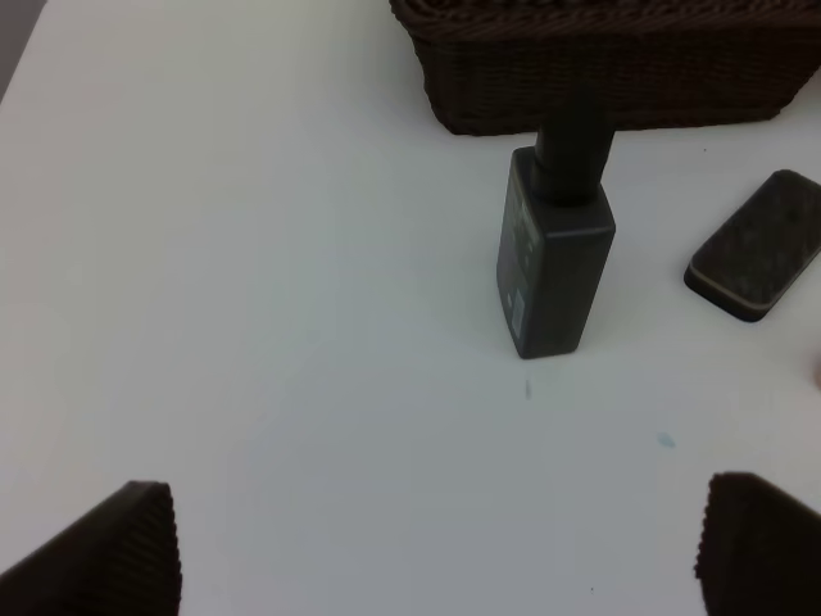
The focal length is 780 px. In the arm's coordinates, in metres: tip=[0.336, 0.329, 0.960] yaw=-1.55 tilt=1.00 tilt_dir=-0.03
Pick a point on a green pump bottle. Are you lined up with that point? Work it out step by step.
Green pump bottle: at (554, 250)
Spot straight below the gripper: below the picture
Error right in the picture ≈ 0.069 m
Error up in the picture ≈ 0.170 m
Picture right, in the arm's axes = (cos(yaw), sin(yaw)) = (cos(-1.55), sin(-1.55)) = (0.021, -1.000)
Picture up, in the arm's axes = (-sin(yaw), cos(yaw)) = (1.000, 0.021)
Move = error right · picture right + error up · picture up = 0.069 · (0.021, -1.000) + 0.170 · (1.000, 0.021) = (0.171, -0.065) m
Goal = tip + move = (0.336, 0.329) + (0.171, -0.065) = (0.507, 0.264) m
Distance to move = √(0.171² + (-0.065)²) = 0.183 m
Lined up (within 0.02 m)? 0.183 ≥ 0.02, so no
